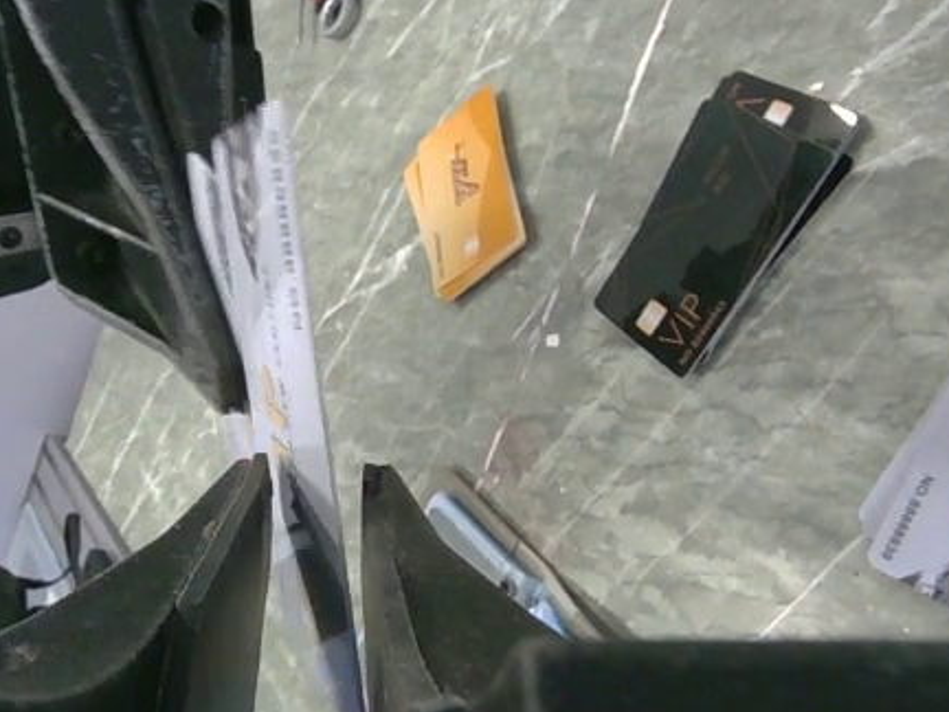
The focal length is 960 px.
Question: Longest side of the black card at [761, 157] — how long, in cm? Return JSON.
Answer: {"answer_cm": 9.7}

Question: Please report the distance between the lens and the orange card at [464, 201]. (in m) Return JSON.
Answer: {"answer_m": 0.438}

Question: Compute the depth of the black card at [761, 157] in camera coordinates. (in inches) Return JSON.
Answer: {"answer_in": 12.3}

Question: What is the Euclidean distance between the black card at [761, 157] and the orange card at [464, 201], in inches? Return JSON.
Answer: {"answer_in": 5.9}

